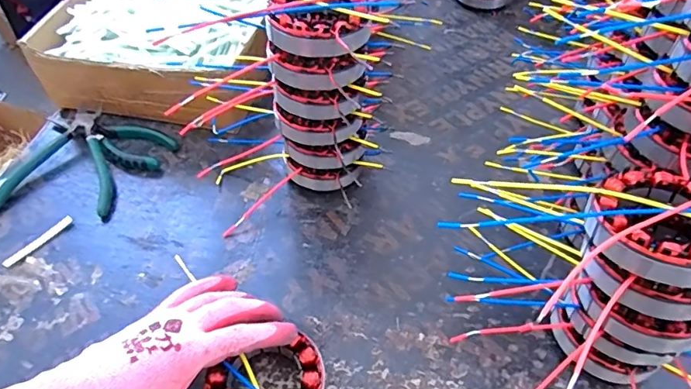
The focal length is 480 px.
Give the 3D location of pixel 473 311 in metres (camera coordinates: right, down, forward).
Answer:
(0.114, 0.104, 0.432)

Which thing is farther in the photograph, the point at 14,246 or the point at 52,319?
the point at 14,246

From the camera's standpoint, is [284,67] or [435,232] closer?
[284,67]

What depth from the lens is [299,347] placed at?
0.384 meters

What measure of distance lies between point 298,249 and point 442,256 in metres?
0.140

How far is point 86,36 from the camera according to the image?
0.562 m

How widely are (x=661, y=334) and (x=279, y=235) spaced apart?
323mm

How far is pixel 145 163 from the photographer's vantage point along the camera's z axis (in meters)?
0.526

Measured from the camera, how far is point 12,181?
50.6 cm

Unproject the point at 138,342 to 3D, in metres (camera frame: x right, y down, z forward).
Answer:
(-0.136, 0.097, 0.325)

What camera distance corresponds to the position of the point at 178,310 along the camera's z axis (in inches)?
14.07

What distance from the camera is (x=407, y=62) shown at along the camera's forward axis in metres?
0.675

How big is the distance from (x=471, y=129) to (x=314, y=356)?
349mm

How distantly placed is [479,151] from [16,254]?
488 millimetres

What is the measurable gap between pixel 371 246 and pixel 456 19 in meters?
0.460

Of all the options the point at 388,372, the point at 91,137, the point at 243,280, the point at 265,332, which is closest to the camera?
the point at 265,332

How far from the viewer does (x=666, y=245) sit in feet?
0.925

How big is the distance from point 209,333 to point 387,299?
163mm

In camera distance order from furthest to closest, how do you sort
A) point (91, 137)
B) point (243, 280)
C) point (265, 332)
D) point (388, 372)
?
point (91, 137)
point (243, 280)
point (388, 372)
point (265, 332)

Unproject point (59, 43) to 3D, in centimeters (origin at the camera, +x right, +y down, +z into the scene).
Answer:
(-32.8, -17.4, 55.5)

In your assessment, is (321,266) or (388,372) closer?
(388,372)

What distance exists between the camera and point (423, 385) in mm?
388

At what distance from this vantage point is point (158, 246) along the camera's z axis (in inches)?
18.52
